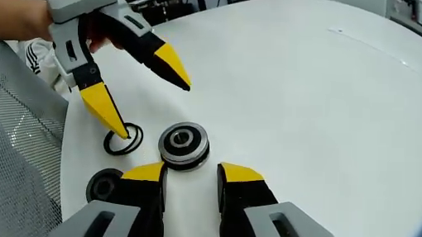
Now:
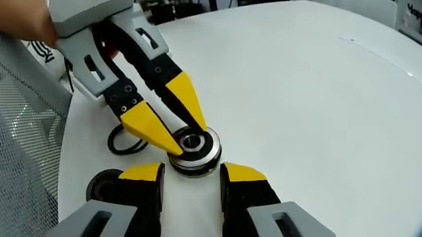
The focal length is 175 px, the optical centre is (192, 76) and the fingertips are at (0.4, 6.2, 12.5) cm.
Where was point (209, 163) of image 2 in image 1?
[198, 157]
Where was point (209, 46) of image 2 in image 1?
[198, 46]
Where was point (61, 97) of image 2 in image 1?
[58, 105]
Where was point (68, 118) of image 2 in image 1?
[65, 123]
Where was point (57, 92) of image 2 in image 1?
[53, 101]
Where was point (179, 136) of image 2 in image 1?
[169, 133]
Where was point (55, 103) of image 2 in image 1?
[51, 111]
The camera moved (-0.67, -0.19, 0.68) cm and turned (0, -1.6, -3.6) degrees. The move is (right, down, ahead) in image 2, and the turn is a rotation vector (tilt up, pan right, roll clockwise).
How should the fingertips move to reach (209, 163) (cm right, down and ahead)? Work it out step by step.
Same point in image 1: (198, 157)
Lens distortion: significant, but it mostly cancels in the depth
Without the rotation = (198, 157) rotated by (0, 1.6, 3.6) degrees = (198, 157)
Shift in x = 198 - 209 = -11 px
Pixels from centre = 198 - 192 = 6 px
Depth = (focal length · move right - pixels from centre · move ahead) / shift = (175 · (-0.67) - 6 · 0.68) / (-11) = (-117.25 - 4.08) / (-11) = -121.33 / (-11) = 11.0 cm
Right of the camera ≈ 1.2 cm
Down from the camera ≈ 6.0 cm
From the fingertips = (right, down, depth) - fingertips = (1.2, 6.0, 11.0) - (0.4, 6.2, 12.5) = (0.8, -0.2, -1.5) cm
If I closed now, would that point be between the fingertips? yes
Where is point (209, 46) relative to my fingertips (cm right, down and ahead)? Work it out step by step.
Same point in image 1: (198, 46)
Lens distortion: small
Without the rotation = (198, 46) rotated by (0, 1.6, 3.6) degrees = (205, 47)
Shift in x = 205 - 209 = -4 px, too small to triangulate
Estimated depth ≈ 33.8 cm
Right of the camera = (x - centre x) · depth / focal length = (209 - 192) · 33.8 / 175 = 3.3 cm
Down from the camera = (y - centre y) · depth / focal length = (46 - 76) · 33.8 / 175 = -5.8 cm
From the fingertips = (right, down, depth) - fingertips = (3.3, -5.8, 33.8) - (0.4, 6.2, 12.5) = (2.9, -12.0, 21.3) cm
If I closed now, would that point be between the fingertips? no
